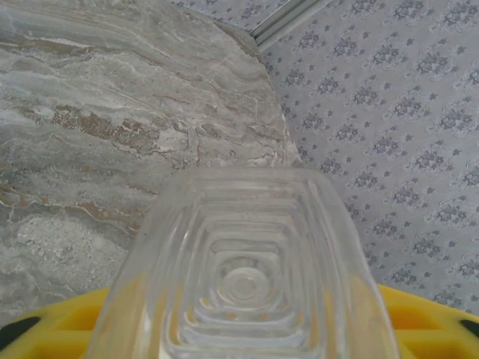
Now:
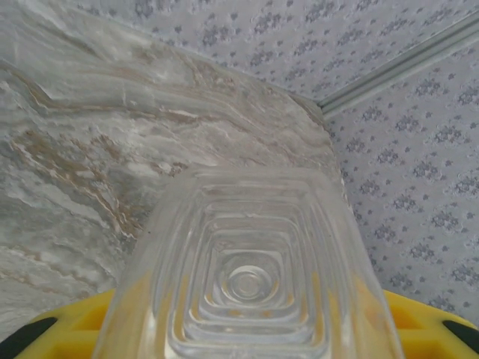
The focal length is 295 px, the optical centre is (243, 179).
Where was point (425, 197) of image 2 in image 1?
[366, 124]
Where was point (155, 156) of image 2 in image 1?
[26, 99]
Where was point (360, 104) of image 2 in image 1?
[296, 30]
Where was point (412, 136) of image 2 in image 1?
[350, 60]
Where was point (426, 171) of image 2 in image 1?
[366, 97]
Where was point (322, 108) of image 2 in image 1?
[255, 38]
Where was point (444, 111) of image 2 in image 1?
[381, 29]
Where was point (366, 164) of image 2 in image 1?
[307, 97]
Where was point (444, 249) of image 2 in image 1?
[386, 174]
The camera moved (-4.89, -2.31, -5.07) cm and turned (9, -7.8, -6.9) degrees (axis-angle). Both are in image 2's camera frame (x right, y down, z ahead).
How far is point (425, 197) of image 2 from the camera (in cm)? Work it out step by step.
In image 1: (366, 124)
Lens distortion: small
Without the rotation = (366, 124) rotated by (-9, 7.8, 6.9) degrees = (418, 187)
Shift in y = 187 − 197 = -10 px
Pixels from centre = 187 − 179 = 8 px
Depth = (focal length × move down − pixels from centre × move ahead) / shift = (295 × (-2.31) − 8 × (-5.07)) / (-10) = (-681.45 − (-40.56)) / (-10) = -640.89 / (-10) = 64.1 cm
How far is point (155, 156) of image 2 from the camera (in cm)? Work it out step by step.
In image 1: (26, 99)
Lens distortion: small
Without the rotation = (26, 99) rotated by (-9, 7.8, 6.9) degrees = (95, 131)
Shift in x = 95 − 155 = -60 px
Pixels from centre = 95 − 243 = -148 px
Depth = (focal length × move right − pixels from centre × move ahead) / shift = (295 × (-4.89) − (-148) × (-5.07)) / (-60) = (-1442.55 − 750.36) / (-60) = -2192.91 / (-60) = 36.5 cm
